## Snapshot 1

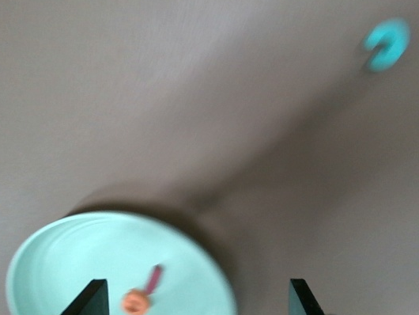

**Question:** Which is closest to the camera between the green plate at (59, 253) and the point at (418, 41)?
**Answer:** The point at (418, 41)

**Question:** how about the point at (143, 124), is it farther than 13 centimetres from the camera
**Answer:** Yes

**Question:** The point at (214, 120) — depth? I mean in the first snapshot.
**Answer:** 22.8 centimetres

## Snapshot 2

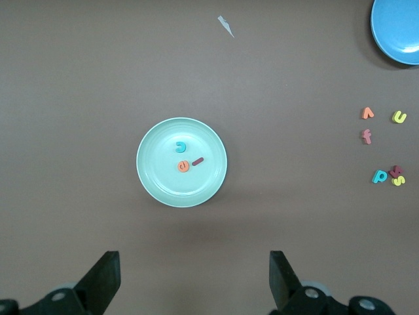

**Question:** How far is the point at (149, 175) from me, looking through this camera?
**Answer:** 56.5 centimetres

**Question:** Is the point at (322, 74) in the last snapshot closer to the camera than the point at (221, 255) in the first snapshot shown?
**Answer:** No

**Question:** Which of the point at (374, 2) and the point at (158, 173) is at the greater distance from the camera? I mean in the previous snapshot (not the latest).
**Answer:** The point at (158, 173)

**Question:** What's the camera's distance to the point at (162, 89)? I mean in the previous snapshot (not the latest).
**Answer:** 22.5 centimetres

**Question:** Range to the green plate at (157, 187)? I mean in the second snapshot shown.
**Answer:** 56.9 centimetres

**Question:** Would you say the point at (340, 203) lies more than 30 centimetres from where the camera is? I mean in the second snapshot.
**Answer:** Yes

